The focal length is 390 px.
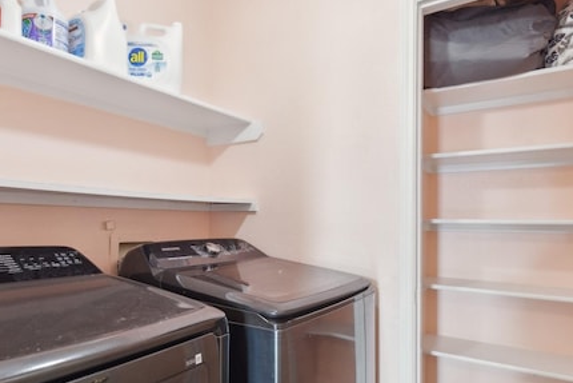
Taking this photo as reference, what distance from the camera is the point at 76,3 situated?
5.22 feet

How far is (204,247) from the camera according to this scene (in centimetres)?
170

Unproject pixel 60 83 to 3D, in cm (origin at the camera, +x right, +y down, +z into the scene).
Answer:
(-85, -40, 144)

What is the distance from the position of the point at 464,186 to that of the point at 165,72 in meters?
1.60

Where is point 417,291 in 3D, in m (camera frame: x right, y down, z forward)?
(0.53, 0.41, 1.61)

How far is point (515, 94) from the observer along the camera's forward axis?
2020 mm

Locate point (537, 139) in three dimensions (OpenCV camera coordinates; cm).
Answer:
(120, -24, 201)

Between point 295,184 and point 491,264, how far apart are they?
108 centimetres

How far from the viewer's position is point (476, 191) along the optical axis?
213 cm

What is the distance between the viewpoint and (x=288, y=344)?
1125mm

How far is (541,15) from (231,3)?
150 cm

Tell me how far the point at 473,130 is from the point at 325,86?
85 centimetres

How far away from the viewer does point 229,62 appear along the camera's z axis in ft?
7.29

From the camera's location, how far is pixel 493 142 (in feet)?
6.91

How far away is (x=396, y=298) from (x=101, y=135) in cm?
143

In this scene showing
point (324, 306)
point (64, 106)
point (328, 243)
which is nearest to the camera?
point (324, 306)

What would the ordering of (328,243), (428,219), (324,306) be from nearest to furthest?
(324,306), (328,243), (428,219)

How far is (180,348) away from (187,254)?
75 centimetres

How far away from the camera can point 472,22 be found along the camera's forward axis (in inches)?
77.4

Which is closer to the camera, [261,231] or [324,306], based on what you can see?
[324,306]

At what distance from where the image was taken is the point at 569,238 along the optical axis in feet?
6.27

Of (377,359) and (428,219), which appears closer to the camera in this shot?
(377,359)

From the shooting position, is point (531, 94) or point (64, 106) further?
point (531, 94)
